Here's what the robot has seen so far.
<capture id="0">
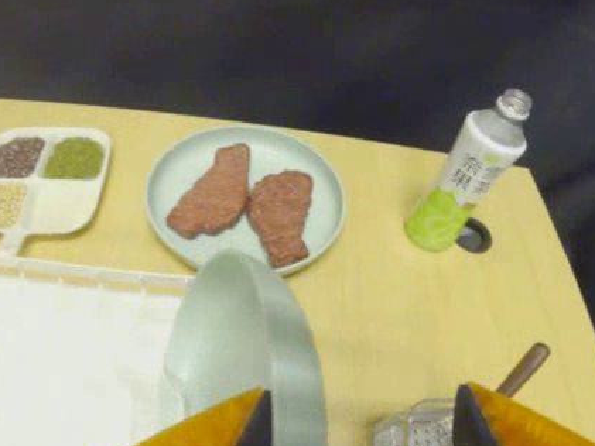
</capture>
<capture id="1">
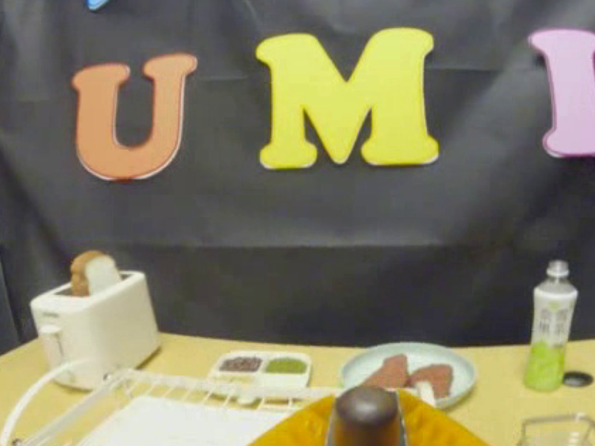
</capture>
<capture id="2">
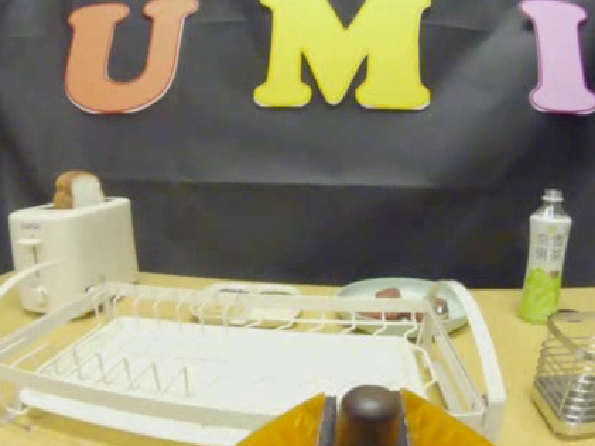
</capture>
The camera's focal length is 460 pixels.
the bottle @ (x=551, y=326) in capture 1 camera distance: 51.2 cm
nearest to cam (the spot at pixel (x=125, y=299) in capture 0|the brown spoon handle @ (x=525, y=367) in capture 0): The brown spoon handle @ (x=525, y=367) in capture 0
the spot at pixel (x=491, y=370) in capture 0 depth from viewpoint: 38.3 cm
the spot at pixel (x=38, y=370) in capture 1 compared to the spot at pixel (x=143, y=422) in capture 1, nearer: The spot at pixel (x=143, y=422) in capture 1
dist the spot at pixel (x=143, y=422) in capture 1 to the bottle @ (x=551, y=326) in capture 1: 54.5 cm
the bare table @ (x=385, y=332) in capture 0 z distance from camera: 40.2 cm
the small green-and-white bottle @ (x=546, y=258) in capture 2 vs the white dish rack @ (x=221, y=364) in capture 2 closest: The white dish rack
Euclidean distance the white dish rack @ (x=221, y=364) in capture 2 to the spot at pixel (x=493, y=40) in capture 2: 82.3 cm
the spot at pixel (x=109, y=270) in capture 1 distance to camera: 68.2 cm
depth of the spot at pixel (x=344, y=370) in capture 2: 42.7 cm
